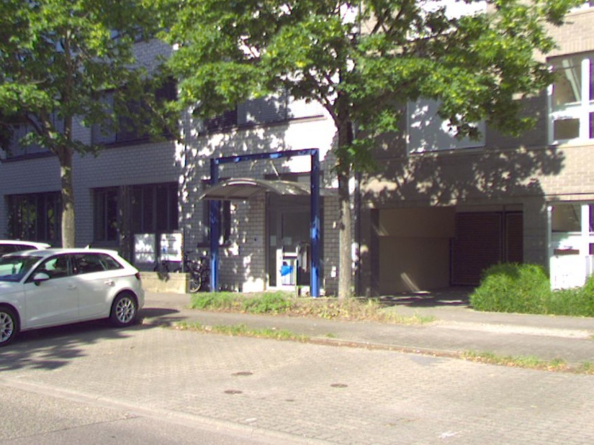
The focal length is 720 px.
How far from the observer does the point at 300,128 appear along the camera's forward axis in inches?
816

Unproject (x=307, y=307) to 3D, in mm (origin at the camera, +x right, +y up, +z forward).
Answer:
(149, -1550, 13618)

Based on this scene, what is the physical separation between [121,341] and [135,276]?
7.84 feet

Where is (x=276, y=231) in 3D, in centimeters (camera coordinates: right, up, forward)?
(-68, -27, 2136)

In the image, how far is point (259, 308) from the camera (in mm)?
13853

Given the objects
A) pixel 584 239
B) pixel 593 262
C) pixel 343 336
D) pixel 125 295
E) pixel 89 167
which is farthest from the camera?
pixel 89 167

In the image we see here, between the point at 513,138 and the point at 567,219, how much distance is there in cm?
218

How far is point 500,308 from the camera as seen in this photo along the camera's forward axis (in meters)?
14.3

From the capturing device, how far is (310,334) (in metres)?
10.9

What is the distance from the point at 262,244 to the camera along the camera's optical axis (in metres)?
21.6

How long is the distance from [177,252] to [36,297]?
8742 millimetres

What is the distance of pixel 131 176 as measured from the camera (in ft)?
81.2

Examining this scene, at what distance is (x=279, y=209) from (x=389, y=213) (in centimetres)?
321

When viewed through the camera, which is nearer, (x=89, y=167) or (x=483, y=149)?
(x=483, y=149)

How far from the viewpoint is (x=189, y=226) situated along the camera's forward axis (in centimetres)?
2310

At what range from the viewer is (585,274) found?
544 inches

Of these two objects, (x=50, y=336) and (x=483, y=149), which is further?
(x=483, y=149)

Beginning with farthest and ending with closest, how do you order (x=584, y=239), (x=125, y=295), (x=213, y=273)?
(x=213, y=273), (x=584, y=239), (x=125, y=295)

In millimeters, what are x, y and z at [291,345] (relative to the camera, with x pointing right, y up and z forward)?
(-105, -1708, 10304)

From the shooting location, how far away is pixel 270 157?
2138cm

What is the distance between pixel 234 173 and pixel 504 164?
8.15 metres

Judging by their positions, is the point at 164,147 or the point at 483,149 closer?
the point at 483,149

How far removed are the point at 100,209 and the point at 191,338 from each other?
663 inches
